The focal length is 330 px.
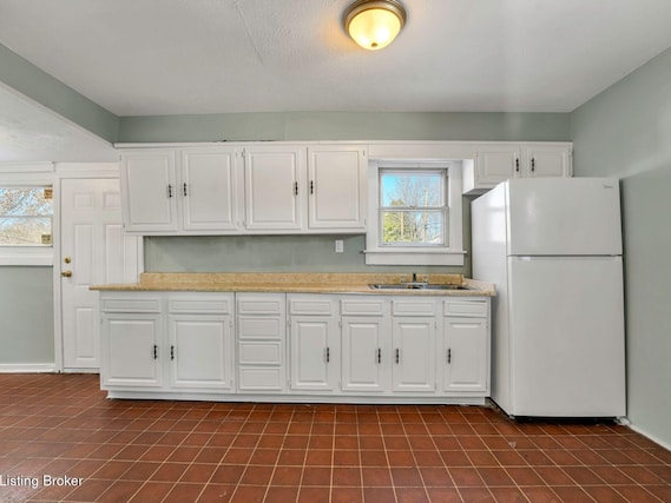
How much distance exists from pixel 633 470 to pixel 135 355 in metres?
3.31

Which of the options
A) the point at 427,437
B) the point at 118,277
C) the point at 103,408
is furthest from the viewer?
the point at 118,277

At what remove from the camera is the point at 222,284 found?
114 inches

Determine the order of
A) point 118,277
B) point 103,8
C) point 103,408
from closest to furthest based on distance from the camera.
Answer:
point 103,8 < point 103,408 < point 118,277

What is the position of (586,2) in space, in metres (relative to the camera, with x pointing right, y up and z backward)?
(1.22, 1.21, -1.63)

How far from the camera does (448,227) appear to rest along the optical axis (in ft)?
9.99

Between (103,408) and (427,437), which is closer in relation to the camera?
(427,437)

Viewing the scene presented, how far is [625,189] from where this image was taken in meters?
2.31

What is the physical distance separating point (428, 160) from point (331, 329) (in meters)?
1.70

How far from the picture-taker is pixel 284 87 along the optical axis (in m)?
2.44

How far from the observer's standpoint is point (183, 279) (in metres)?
3.00

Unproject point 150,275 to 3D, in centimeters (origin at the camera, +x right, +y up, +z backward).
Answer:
(-172, -22, -301)

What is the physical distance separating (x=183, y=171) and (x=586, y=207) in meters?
3.08

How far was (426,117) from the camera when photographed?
2.88 m

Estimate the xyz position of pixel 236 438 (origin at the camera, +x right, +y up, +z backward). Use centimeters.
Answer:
(-63, -118, -206)

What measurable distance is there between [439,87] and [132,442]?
3.17 metres

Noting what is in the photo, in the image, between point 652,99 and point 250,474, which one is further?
point 652,99

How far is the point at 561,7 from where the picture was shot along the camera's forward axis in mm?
1652

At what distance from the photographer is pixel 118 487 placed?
163 centimetres

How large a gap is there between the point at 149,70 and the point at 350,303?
2.14 meters

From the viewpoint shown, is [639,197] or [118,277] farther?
[118,277]

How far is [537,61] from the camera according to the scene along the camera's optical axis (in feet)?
6.95

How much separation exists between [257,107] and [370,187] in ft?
3.96
